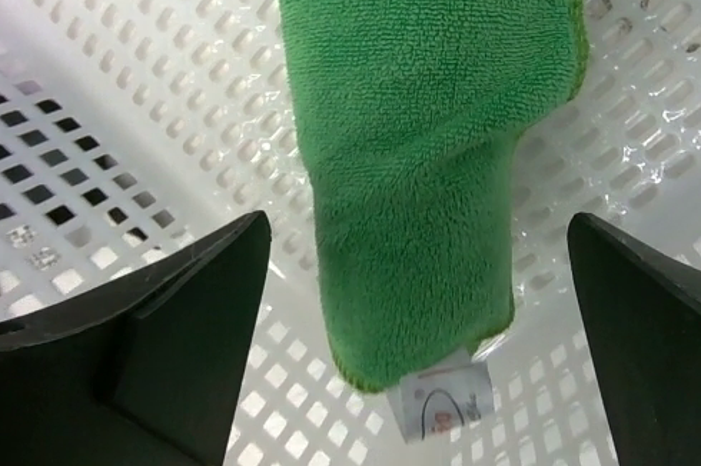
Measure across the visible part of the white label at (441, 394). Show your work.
Physical span ≈ 1.7 cm
Edges: (431, 368), (455, 426)
Span in the image = √((455 - 431)² + (426 - 368)²) = 63 px
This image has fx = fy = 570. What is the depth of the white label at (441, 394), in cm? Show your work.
Distance = focal length · physical span / span in the image = 570 · 1.7 / 63 = 15.4 cm
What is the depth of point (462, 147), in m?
0.140
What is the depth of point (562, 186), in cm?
21.0
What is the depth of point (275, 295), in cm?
24.5
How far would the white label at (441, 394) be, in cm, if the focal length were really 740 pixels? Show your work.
Distance = focal length · physical span / span in the image = 740 · 1.7 / 63 = 20.0 cm
